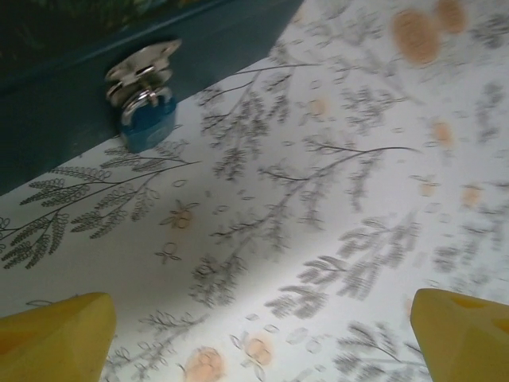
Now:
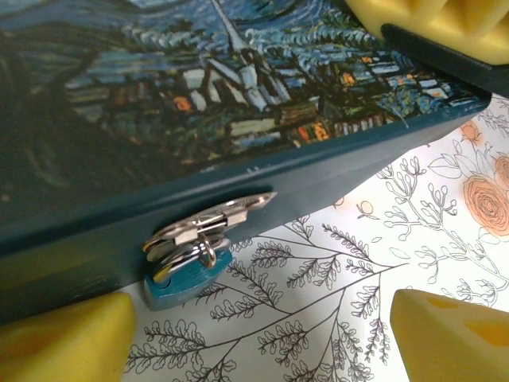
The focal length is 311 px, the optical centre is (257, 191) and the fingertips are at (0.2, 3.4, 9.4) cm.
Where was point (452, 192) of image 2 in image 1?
[381, 19]
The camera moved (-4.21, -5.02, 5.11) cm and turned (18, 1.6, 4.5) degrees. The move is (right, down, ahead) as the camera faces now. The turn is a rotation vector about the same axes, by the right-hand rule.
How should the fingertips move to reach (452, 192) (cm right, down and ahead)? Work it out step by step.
Same point in image 1: (381, 19)
Lens distortion: small
Corrected for the turn = (381, 19) rotated by (-18, -1.6, -4.5) degrees = (349, 124)
Disparity in x = 349 - 452 = -103 px
Pixels from centre = 349 - 257 = 92 px
Depth = (focal length * move right - pixels from centre * move ahead) / disparity = (311 * (-4.21) - 92 * 5.11) / (-103) = (-1309.31 - 470.12) / (-103) = -1779.43 / (-103) = 17.3 cm
Right of the camera ≈ 11.0 cm
Down from the camera ≈ 0.1 cm
From the fingertips = (right, down, depth) - fingertips = (11.0, 0.1, 17.3) - (0.2, 3.4, 9.4) = (10.8, -3.3, 7.9) cm
Would the fingertips close on that exact spot? no
